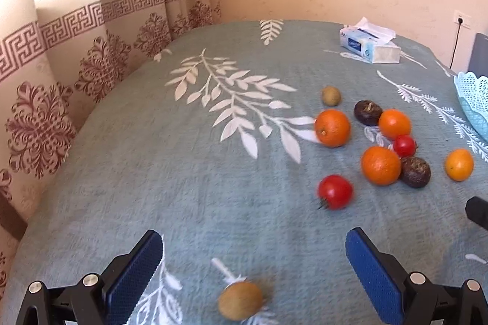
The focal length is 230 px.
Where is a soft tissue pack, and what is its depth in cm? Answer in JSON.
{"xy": [368, 40], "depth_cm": 38.3}
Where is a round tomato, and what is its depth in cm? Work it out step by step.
Location: (335, 191)
Edge pixels: (331, 209), (339, 175)
Span in pixels = sqrt((339 - 331)^2 + (209 - 175)^2) = 35 px
Physical span: about 2.7 cm
Depth = focal length * physical span / span in pixels = 230 * 2.7 / 35 = 17.7 cm
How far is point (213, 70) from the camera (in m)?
0.37
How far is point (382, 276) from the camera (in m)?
0.07
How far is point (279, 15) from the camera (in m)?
1.02
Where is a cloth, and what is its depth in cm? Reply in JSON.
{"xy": [224, 176], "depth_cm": 21.0}
